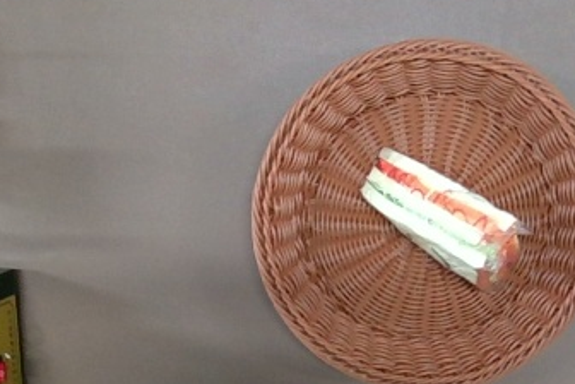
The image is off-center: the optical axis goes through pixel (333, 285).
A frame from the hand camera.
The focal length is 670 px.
[request] Report the vector from the camera to the sandwich as three numbers in millimeters, with axes x right, y down, z forward.
[reply] [82, -52, 510]
